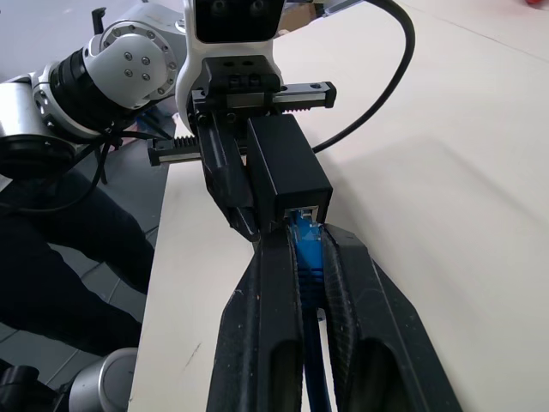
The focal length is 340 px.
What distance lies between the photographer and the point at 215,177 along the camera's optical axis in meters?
0.137

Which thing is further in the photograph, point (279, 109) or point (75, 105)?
point (75, 105)

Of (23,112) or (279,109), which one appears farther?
(23,112)

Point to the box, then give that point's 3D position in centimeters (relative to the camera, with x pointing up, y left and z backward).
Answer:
(287, 167), at (1.3, -0.6, -12.0)

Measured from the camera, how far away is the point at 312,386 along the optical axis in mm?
72

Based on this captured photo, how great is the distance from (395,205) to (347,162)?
63 millimetres

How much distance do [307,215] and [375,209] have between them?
0.475 ft

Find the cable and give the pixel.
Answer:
(306, 243)

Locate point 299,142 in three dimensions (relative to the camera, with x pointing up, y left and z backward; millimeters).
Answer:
(24, -11, -131)

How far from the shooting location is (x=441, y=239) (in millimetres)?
211

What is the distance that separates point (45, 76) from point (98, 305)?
0.731 metres

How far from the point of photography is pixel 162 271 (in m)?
0.271

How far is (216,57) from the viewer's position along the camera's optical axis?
0.175m

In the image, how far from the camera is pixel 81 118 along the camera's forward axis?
0.255 m

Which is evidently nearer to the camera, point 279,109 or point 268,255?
point 268,255

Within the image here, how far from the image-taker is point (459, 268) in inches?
7.61

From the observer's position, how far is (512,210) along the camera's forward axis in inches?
8.23

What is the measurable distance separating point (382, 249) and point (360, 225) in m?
0.026

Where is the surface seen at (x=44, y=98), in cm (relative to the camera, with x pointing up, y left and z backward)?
(8.0, 16.8, -24.9)
